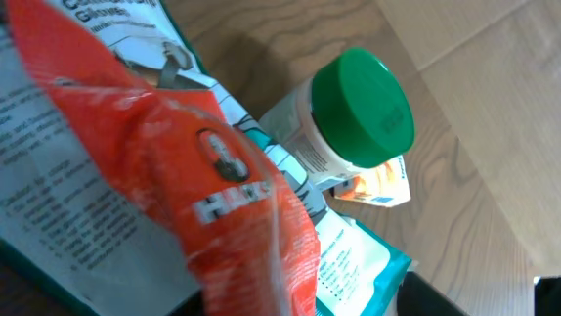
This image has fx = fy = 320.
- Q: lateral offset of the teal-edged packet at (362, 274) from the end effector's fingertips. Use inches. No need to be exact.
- right by 1 in
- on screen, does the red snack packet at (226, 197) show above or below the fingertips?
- above
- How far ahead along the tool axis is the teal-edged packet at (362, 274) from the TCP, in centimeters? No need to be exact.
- 8 cm
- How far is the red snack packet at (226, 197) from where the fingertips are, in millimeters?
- 40 mm
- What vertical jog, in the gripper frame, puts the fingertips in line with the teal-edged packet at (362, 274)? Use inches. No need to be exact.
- down by 3 in
